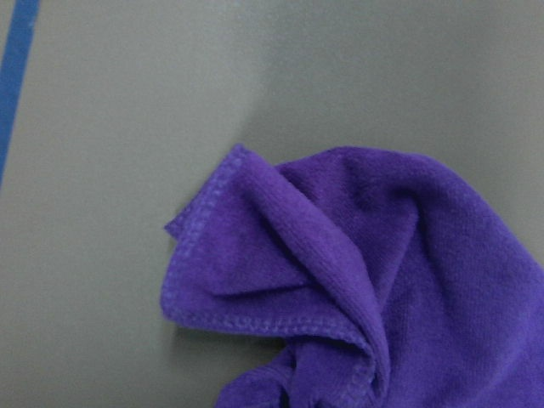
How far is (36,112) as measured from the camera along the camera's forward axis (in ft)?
0.54

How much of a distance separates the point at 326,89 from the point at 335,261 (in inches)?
2.97

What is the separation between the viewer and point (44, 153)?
0.537 feet

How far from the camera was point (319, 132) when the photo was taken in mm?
169

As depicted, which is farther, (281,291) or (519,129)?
(519,129)

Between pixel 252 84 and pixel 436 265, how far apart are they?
10.5 cm

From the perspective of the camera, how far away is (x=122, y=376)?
0.16m

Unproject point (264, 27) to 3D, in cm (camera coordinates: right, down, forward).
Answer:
(-0.4, -7.5, 16.8)

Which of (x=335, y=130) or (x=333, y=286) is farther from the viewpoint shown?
(x=335, y=130)

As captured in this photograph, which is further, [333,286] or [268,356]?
[268,356]

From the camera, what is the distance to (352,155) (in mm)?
156

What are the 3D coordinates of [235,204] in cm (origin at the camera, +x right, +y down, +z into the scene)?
(-1.4, 0.1, 14.9)

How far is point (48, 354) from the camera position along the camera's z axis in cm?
16.3

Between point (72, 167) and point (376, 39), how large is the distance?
0.14m

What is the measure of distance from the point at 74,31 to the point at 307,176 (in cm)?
11.5

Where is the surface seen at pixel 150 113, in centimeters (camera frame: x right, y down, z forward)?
(-5.1, -3.8, 16.6)

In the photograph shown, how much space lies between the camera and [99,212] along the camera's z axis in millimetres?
164

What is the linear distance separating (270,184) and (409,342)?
8.0cm

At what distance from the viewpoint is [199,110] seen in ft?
0.55

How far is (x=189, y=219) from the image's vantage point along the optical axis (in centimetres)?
14.6

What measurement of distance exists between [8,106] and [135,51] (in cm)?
5.7
